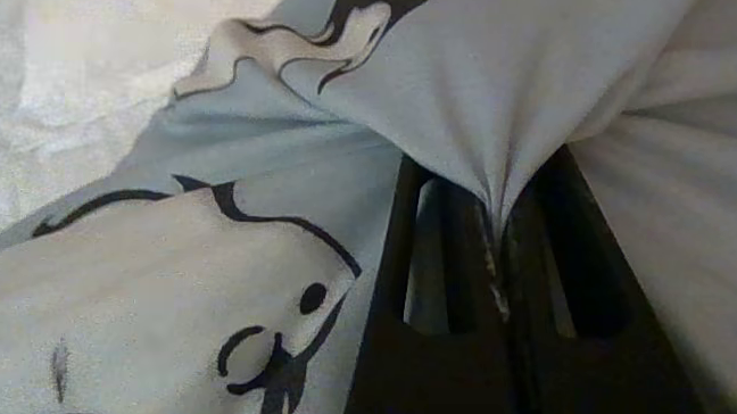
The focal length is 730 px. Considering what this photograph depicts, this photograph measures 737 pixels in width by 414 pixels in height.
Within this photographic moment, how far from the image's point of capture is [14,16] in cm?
127.3

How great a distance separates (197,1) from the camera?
897mm

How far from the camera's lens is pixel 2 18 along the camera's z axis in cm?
129.1

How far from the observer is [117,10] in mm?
947

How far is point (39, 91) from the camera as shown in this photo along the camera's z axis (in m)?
1.051

